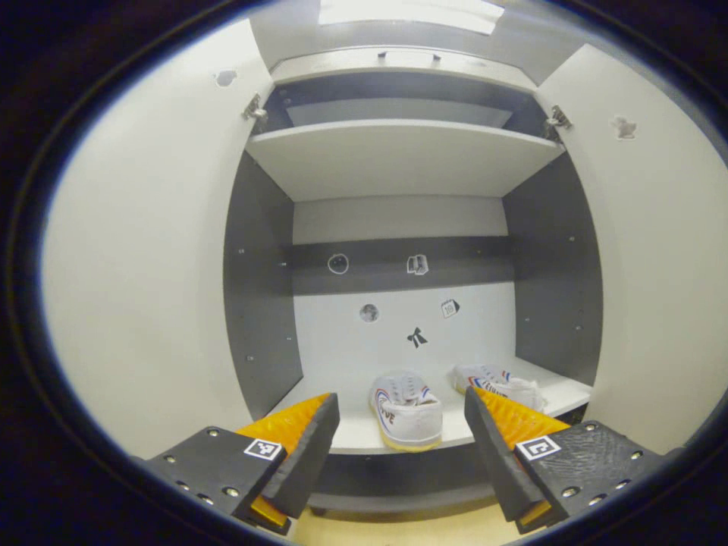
[request] Depth reading at pixel (398, 427)?
A: 7.3 cm
B: 22.0 cm
C: 38.1 cm
D: 12.7 cm
[reply] B
[request] At what distance from the camera does pixel (520, 232) appear?
A: 73.4 cm
B: 47.9 cm
C: 31.2 cm
[reply] B
[request] How far away does pixel (336, 214) sit from the point where this was shot?
A: 27.7 cm
B: 56.9 cm
C: 116.7 cm
[reply] B
[request] Depth estimate for pixel (357, 249), please.
A: 56.0 cm
B: 25.7 cm
[reply] A
